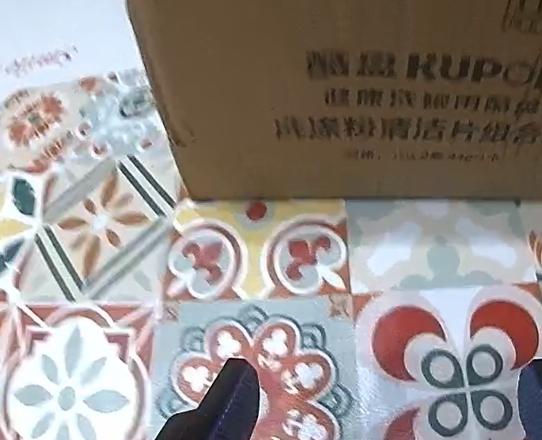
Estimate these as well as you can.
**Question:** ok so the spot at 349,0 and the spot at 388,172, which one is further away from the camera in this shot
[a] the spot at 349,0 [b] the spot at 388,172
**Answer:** b

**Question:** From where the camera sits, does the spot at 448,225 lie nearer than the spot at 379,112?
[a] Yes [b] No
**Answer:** b

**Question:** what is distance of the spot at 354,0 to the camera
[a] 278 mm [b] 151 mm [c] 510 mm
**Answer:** b

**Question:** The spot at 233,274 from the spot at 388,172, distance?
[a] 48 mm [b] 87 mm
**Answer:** b

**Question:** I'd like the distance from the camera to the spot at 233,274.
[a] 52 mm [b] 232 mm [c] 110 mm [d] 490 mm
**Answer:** b

